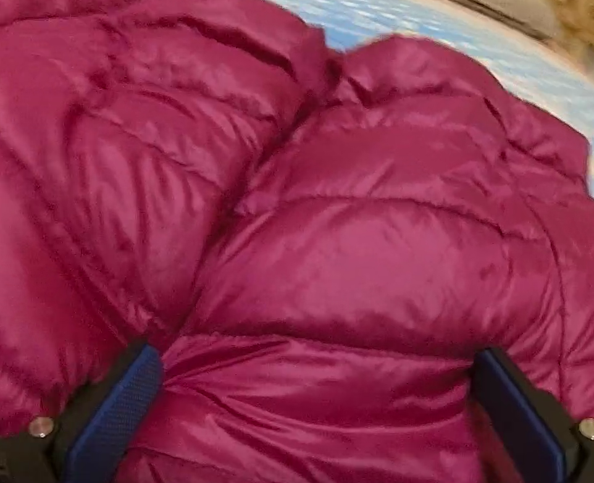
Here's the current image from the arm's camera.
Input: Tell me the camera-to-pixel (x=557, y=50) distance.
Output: 41.2 inches.
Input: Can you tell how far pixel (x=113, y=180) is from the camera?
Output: 4.4 inches.
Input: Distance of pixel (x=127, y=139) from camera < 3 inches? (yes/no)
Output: No.
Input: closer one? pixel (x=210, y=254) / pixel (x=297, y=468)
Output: Pixel (x=297, y=468).
